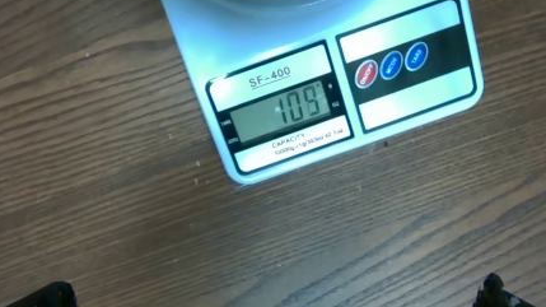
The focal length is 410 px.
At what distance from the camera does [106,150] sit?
24.7cm

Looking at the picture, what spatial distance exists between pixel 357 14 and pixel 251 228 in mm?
137

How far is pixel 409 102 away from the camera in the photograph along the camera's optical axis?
0.229 metres

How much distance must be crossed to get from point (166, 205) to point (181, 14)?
111 mm

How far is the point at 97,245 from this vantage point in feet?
0.835

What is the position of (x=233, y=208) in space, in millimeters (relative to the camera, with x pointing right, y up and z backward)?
(-24, -33, -253)

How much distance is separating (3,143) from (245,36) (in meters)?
0.157

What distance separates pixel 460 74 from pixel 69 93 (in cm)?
22.2

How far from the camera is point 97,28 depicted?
237 mm

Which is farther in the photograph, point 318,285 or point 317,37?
point 318,285

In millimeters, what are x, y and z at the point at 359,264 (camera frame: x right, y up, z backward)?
(55, -70, -259)

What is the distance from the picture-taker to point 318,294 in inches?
10.28

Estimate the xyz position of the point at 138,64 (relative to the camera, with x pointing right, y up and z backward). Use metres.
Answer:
(-0.077, 0.051, -0.240)

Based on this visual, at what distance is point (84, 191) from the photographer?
9.84 inches

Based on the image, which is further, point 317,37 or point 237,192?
point 237,192

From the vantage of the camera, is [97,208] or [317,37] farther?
[97,208]

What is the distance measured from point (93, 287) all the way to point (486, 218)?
0.251 meters

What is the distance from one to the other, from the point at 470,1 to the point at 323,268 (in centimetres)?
18.2

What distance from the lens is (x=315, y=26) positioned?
21.7cm

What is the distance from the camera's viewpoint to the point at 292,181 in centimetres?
25.1

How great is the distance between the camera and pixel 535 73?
0.799 feet
